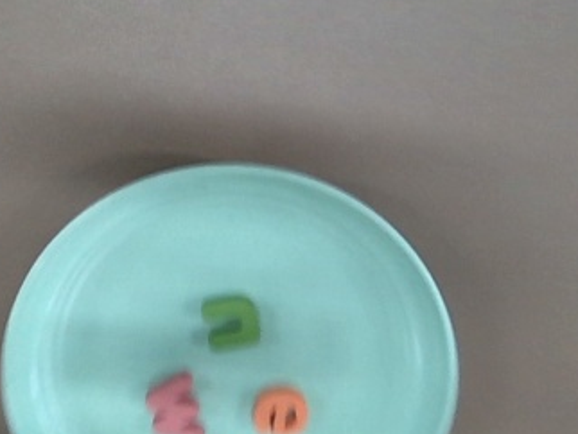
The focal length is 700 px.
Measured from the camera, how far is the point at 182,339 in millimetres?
311

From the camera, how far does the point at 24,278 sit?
1.001 feet

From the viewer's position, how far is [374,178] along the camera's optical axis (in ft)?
1.011

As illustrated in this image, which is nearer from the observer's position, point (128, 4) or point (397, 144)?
point (128, 4)

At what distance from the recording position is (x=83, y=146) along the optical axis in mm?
295

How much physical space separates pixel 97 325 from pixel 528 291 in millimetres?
195

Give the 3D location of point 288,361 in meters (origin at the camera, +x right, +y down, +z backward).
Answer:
(-0.001, 0.067, -0.319)

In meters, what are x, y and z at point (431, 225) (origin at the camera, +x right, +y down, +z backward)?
(0.062, 0.004, -0.315)

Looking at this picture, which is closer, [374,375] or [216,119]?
[216,119]

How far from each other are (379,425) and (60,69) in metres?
0.215

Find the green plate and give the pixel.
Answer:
(394, 298)

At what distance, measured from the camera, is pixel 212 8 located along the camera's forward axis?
28.7 cm

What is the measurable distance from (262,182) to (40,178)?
0.322 feet

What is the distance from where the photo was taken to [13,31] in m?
0.282

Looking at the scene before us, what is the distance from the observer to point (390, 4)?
293mm

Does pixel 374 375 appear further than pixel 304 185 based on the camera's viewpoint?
Yes

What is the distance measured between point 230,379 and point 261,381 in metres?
0.014

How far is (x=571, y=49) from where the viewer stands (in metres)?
0.303
